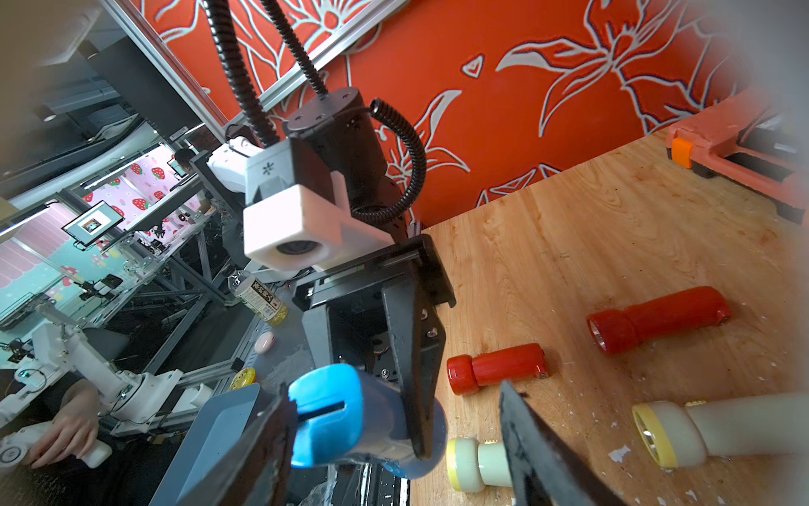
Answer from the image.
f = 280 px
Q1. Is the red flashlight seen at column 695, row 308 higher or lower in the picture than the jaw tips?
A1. In the picture, the red flashlight seen at column 695, row 308 appears higher than the jaw tips.

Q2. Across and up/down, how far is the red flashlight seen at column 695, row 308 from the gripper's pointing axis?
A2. The gripper should go 12.4 inches right and 3.9 inches down.

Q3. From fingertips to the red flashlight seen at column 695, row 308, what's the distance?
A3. Distance is 14.8 inches.

